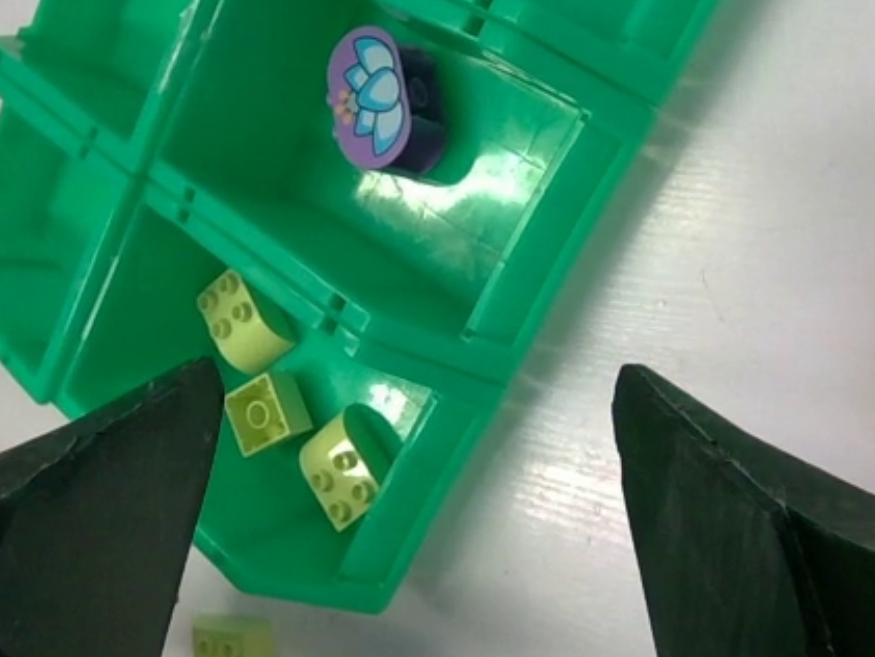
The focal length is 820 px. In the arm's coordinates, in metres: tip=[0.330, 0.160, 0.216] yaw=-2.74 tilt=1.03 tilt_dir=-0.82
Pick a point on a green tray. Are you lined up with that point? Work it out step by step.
Green tray: pixel (165, 154)
Spot straight below the gripper: (685, 353)
Error right in the image ≈ -0.198 m
Error up in the image ≈ 0.084 m
Image right, in the arm's axes = (cos(yaw), sin(yaw)) = (cos(-2.74), sin(-2.74)) = (-0.920, -0.391)
Image up, in the arm's axes = (-sin(yaw), cos(yaw)) = (0.391, -0.920)
Move = error right · image right + error up · image up = -0.198 · (-0.920, -0.391) + 0.084 · (0.391, -0.920) = (0.215, 0.000) m
Target = tip + move = (0.330, 0.160) + (0.215, 0.000) = (0.545, 0.160) m
Length of the move = √(0.215² + 0.000²) = 0.215 m
Lined up (within 0.02 m)? 0.215 ≥ 0.02, so no
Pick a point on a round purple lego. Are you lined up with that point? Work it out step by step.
Round purple lego: pixel (381, 86)
Spot straight below the gripper: (685, 353)
Error right in the image ≈ -0.116 m
Error up in the image ≈ 0.113 m
Image right, in the arm's axes = (cos(yaw), sin(yaw)) = (cos(-2.74), sin(-2.74)) = (-0.920, -0.391)
Image up, in the arm's axes = (-sin(yaw), cos(yaw)) = (0.391, -0.920)
Move = error right · image right + error up · image up = -0.116 · (-0.920, -0.391) + 0.113 · (0.391, -0.920) = (0.151, -0.059) m
Target = tip + move = (0.330, 0.160) + (0.151, -0.059) = (0.481, 0.101) m
Length of the move = √(0.151² + (-0.059)²) = 0.162 m
Lined up (within 0.02 m)? 0.162 ≥ 0.02, so no
